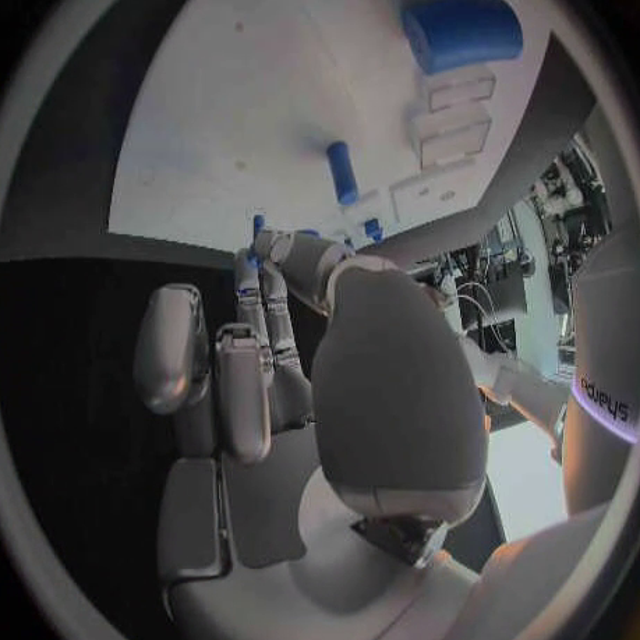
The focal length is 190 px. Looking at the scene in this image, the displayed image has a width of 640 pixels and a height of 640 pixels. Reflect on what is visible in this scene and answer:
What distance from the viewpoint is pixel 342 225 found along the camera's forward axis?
26.3cm

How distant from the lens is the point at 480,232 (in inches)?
17.03

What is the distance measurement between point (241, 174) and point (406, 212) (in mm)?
243

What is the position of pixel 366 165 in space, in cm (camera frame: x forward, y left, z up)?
(15.5, -4.5, 12.0)

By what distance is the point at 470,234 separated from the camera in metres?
0.45

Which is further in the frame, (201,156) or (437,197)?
(437,197)

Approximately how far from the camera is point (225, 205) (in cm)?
15.7

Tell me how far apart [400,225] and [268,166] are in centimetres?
26.0

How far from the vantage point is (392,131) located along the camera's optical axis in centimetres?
11.9

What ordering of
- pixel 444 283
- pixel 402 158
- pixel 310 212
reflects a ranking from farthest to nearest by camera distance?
1. pixel 444 283
2. pixel 310 212
3. pixel 402 158

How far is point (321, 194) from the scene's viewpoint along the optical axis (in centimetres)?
18.7

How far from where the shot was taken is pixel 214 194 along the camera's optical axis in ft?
0.45

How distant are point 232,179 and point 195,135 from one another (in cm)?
4.9

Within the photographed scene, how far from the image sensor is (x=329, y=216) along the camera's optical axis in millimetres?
236

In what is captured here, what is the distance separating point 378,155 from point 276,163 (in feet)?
0.31

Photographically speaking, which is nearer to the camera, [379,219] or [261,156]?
[261,156]

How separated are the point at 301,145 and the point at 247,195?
0.07m

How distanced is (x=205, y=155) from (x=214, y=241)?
127 millimetres

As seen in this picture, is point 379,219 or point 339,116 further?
point 379,219

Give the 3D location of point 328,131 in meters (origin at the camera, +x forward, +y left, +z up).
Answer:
(0.113, -0.007, 0.112)

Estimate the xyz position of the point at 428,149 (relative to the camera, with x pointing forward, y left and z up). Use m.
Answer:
(0.118, -0.092, 0.115)

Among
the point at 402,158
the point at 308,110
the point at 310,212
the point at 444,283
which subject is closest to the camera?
the point at 308,110

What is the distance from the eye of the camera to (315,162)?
0.460 ft
